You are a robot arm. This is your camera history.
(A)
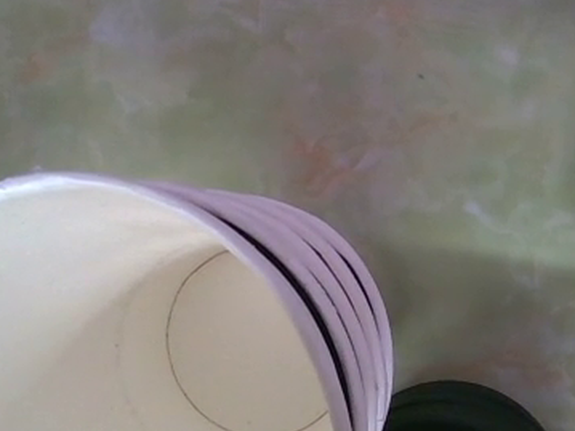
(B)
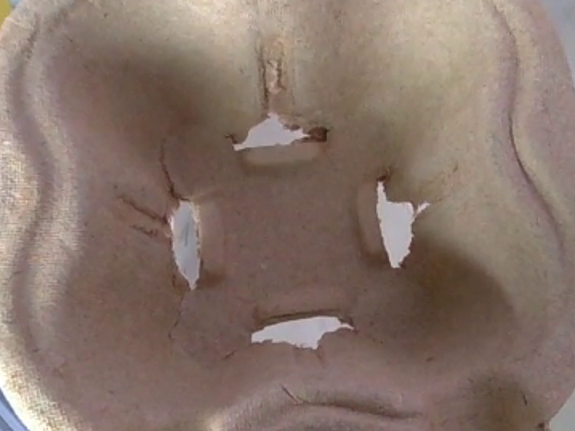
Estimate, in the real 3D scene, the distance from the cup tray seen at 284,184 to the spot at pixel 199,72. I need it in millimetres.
approx 26 millimetres
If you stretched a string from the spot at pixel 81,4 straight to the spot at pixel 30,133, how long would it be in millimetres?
Estimated: 23 millimetres.
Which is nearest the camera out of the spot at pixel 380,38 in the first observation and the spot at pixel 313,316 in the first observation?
I'd say the spot at pixel 313,316 in the first observation.
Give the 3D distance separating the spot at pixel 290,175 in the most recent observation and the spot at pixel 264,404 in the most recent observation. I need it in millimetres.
roughly 47 millimetres
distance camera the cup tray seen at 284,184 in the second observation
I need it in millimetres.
About 122 millimetres from the camera.
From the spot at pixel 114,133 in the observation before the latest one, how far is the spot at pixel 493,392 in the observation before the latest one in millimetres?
I get 199 millimetres.
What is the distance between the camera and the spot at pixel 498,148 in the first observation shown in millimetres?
Somewhere near 252 millimetres.
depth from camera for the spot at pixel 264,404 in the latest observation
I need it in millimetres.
Maybe 93 millimetres.
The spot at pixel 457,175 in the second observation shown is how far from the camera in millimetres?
The spot at pixel 457,175 in the second observation shown sits about 107 millimetres away.
